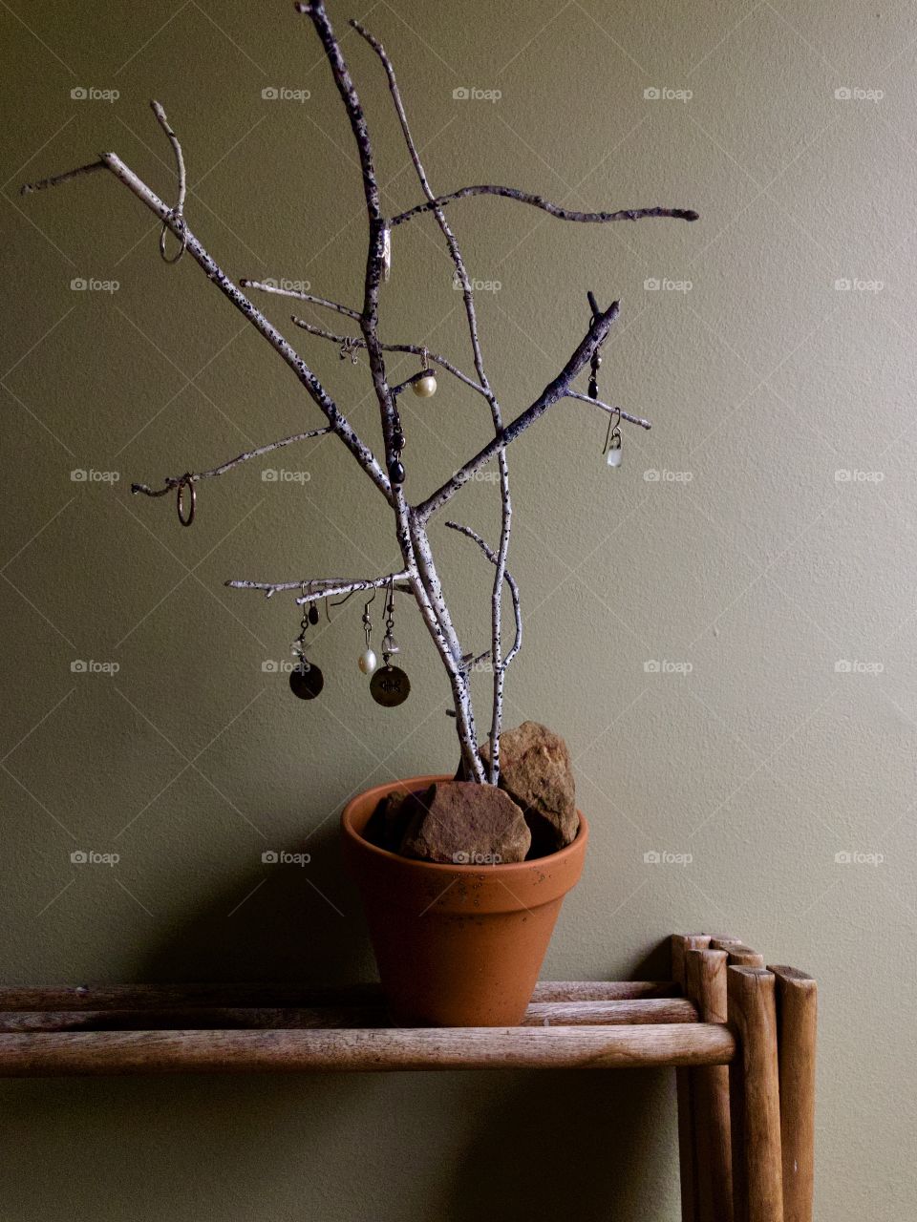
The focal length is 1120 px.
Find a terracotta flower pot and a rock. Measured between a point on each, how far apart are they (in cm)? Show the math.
Terracotta flower pot: at (457, 923), depth: about 53.3 cm
Rock: at (540, 784), depth: about 55.8 cm
Gap in the image plane: about 7.5 cm
Depth gap = 55.8 - 53.3 = 2.5 cm
Total distance = sqrt(gap in the image plane^2 + depth gap^2) = sqrt(7.5^2 + 2.5^2) = 7.9 cm
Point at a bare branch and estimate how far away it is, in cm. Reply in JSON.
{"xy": [248, 312], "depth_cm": 48.4}
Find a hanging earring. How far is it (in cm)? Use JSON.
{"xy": [388, 673], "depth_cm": 55.8}
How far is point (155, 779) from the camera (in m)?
0.648
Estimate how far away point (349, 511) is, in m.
0.641
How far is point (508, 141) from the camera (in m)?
0.627
